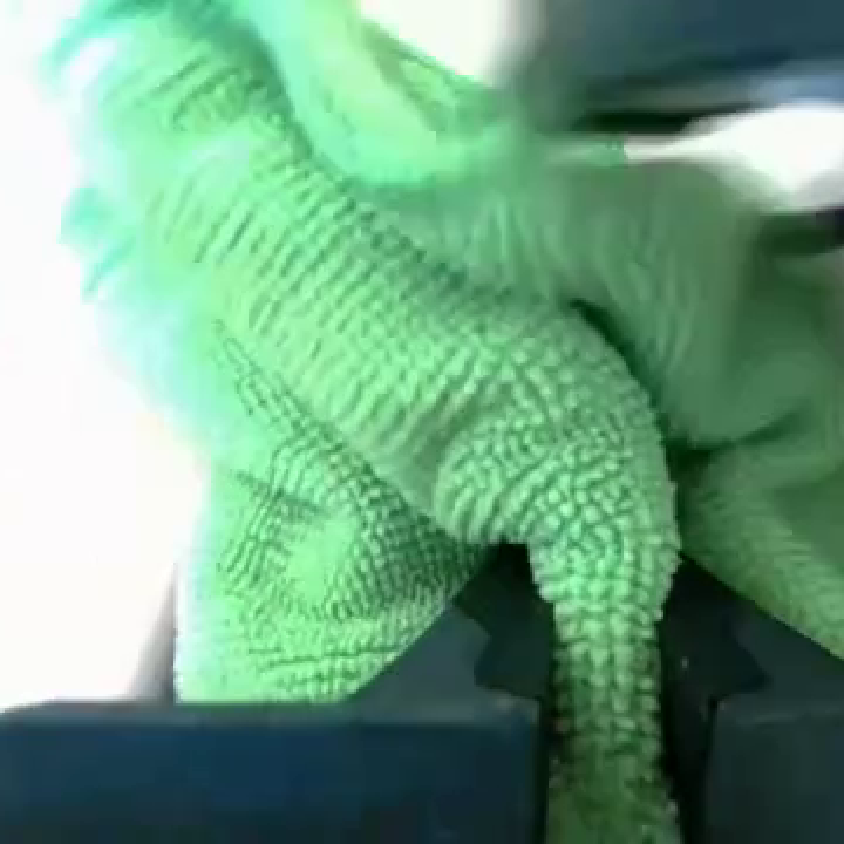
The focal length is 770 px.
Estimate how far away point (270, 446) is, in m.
0.09
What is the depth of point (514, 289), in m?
0.09
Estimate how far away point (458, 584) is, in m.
0.10
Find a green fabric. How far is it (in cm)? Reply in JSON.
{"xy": [460, 324], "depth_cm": 8.9}
